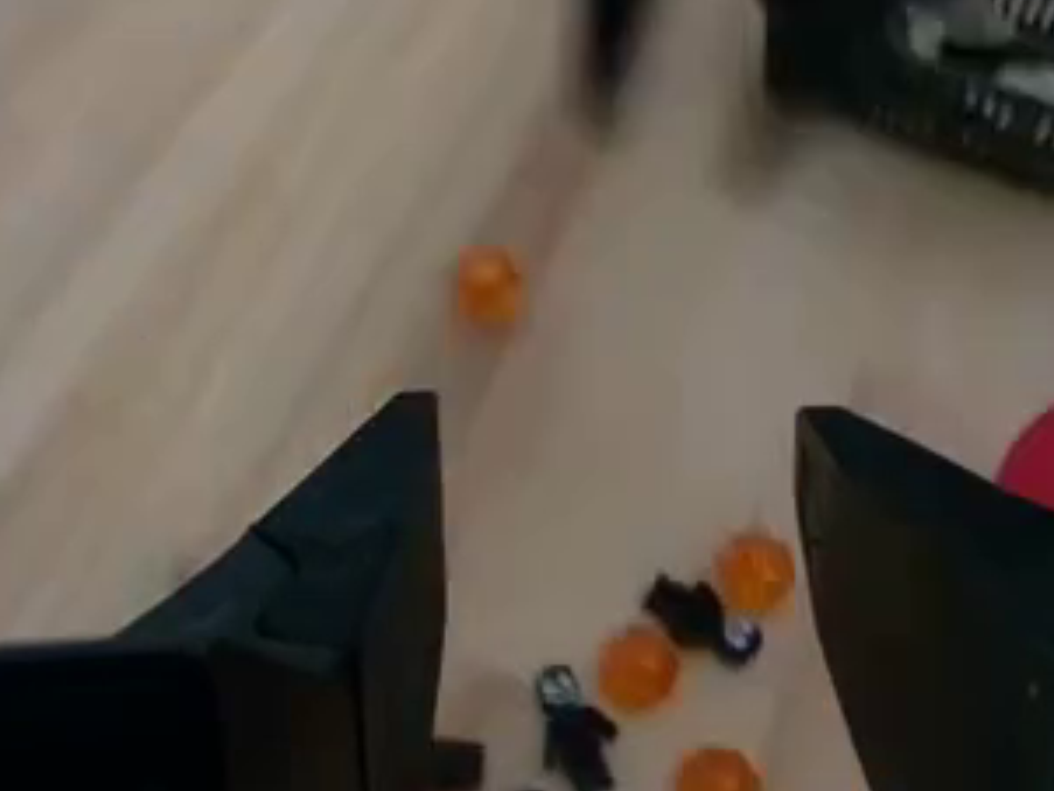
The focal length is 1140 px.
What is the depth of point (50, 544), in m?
0.324
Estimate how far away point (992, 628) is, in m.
0.067
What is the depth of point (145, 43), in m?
0.434
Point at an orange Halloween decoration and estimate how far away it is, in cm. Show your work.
Location: (635, 656)
Edges: (639, 624), (639, 712)
Apparent size = 712 - 624 = 88 px
Actual size ≈ 2.3 cm
Depth = focal length · actual size / apparent size = 1140 · 2.3 / 88 = 29.8 cm
